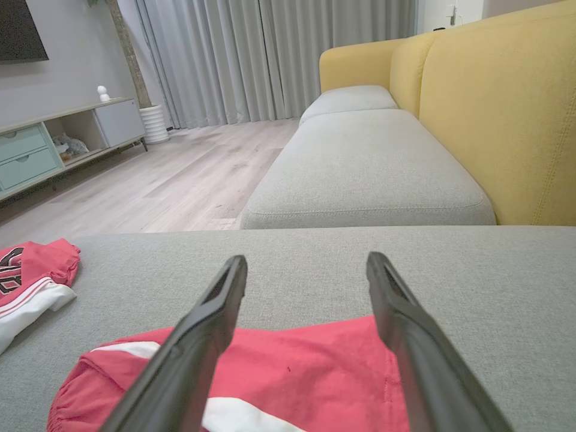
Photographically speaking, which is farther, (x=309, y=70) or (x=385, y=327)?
(x=309, y=70)

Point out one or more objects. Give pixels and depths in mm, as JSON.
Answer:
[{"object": "yellow backrest", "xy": [565, 113], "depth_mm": 457}, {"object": "low media console", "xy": [20, 150], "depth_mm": 1947}, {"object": "grey wall", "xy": [74, 60], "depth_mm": 2729}]

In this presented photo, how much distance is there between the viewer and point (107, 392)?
216 millimetres

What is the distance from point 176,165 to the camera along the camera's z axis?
251.0cm

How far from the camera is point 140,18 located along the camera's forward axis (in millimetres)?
3606

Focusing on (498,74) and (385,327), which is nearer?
(385,327)

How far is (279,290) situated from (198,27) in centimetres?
402.3

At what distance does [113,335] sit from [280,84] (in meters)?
3.750

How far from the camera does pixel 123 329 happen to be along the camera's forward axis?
33.6cm

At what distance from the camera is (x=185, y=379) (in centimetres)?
6.6

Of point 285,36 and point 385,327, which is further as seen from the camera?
point 285,36

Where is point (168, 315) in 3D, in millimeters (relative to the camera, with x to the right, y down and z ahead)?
(-139, 116, 343)

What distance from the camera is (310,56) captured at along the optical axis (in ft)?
11.410

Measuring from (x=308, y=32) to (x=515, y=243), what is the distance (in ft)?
11.877

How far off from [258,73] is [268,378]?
390.0 cm

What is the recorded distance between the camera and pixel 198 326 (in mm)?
80

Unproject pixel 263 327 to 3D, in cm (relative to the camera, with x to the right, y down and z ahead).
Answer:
(-2.6, 11.7, 30.5)

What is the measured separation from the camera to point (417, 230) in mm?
453
